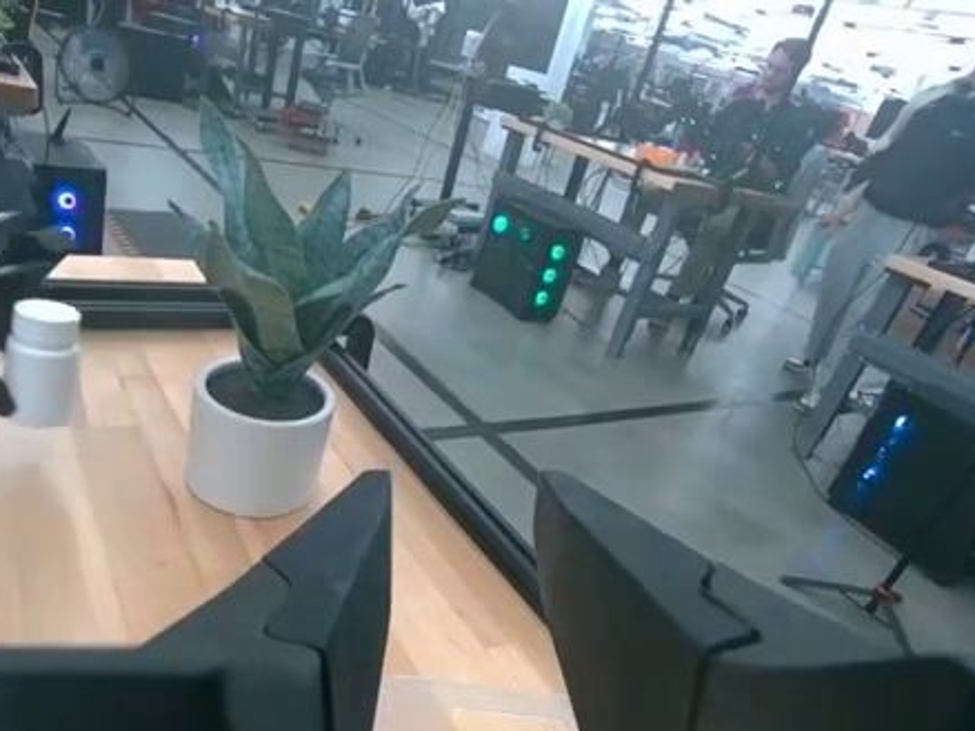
> Find the depth of the white cap near (43,321). Report lengths in cm.
42.0
> Where does the white cap near (43,321) sit laterally compared with the fingertips? Report lengths in cm. Positive means right.
-21.7
